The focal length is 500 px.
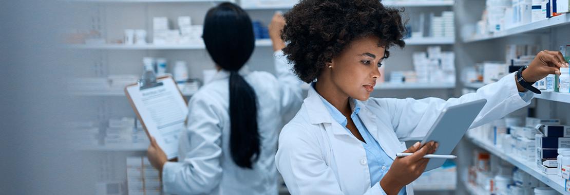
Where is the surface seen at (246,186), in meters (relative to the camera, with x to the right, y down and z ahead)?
(-0.19, 0.45, 2.54)

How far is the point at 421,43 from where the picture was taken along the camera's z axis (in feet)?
12.4

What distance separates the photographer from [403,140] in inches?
72.5

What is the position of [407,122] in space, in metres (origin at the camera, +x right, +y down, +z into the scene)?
(0.42, 0.08, 1.73)

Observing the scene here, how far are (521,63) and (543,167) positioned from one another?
1.69 ft

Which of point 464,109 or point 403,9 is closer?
point 464,109

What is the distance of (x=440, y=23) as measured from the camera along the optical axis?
150 inches

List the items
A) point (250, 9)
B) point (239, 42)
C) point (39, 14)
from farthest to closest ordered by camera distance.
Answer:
point (250, 9) > point (239, 42) > point (39, 14)

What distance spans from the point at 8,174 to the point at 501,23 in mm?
2399

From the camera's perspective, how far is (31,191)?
1.09 metres

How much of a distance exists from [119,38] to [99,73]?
2.22 feet

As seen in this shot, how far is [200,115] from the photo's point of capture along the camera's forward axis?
2379mm

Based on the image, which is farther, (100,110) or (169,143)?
(169,143)

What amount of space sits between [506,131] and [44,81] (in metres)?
2.37

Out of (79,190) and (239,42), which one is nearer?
(79,190)

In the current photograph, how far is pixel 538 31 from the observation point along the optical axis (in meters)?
2.38

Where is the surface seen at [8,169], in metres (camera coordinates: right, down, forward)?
(-0.56, 0.15, 1.03)

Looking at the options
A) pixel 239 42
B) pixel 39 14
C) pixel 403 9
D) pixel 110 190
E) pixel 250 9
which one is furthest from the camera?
pixel 250 9

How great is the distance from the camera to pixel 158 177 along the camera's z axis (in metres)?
2.84

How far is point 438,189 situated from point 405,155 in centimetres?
281

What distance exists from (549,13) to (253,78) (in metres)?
1.37

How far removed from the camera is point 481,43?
3.92 meters

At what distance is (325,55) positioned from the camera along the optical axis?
1.49 metres
